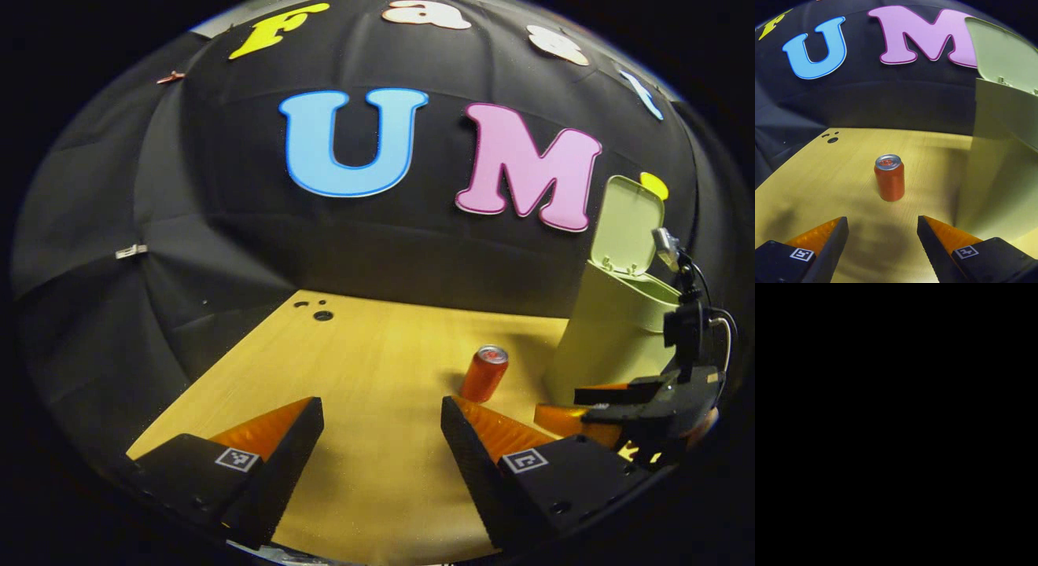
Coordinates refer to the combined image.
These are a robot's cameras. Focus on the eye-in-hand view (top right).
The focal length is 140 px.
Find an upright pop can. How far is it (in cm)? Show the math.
Pixel: (890, 177)
Endpoints: (875, 178), (904, 177)
Apparent size = √((904 − 875)² + (178 − 177)²) = 29 px
Physical size ≈ 5.8 cm
Depth = focal length × physical size ÷ apparent size = 140 × 5.8 ÷ 29 = 28.0 cm
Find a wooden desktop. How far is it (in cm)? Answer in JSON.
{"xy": [810, 182], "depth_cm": 44.5}
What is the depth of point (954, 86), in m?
0.336
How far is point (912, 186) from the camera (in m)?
0.360
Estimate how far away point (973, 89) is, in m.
0.311
